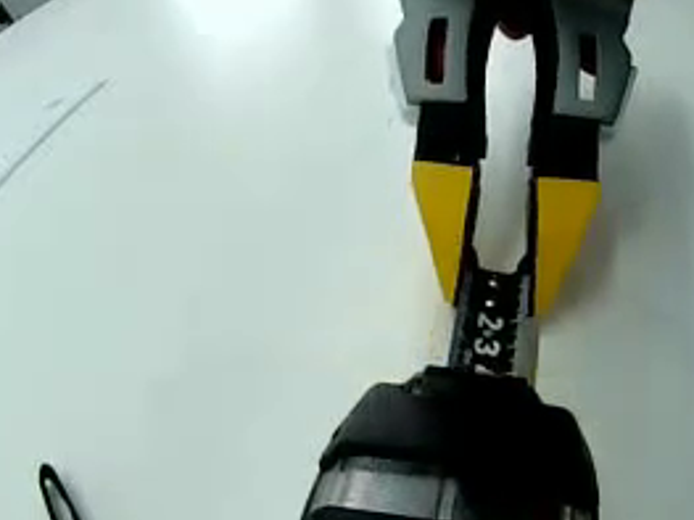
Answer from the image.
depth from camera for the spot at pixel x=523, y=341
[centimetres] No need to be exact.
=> It's roughly 18 centimetres from the lens.
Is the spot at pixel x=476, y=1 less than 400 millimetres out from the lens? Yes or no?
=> yes
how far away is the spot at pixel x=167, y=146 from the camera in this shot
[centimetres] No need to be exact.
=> Depth: 33 centimetres.
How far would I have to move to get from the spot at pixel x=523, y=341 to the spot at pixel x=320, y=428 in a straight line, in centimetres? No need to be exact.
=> I get 7 centimetres.
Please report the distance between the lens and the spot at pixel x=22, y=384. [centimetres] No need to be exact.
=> 21 centimetres or so.
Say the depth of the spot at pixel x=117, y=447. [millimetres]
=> The spot at pixel x=117, y=447 sits about 182 millimetres away.
